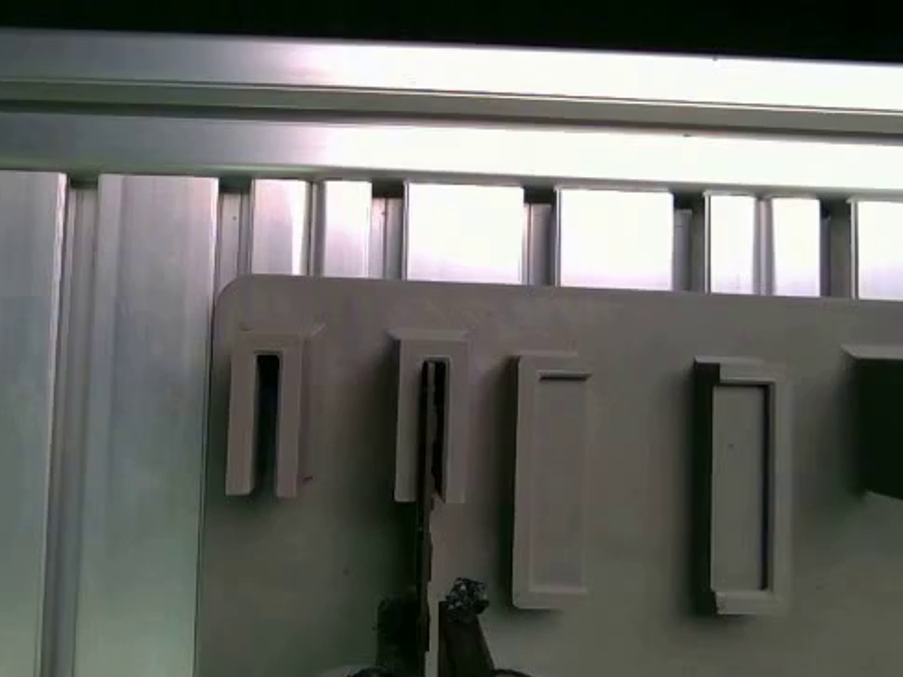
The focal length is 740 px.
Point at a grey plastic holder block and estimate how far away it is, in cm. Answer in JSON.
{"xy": [744, 424], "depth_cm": 17.3}
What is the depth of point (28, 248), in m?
0.186
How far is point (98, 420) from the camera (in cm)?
18.4
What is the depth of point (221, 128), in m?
0.188
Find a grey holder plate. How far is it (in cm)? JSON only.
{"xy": [665, 457], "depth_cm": 18.2}
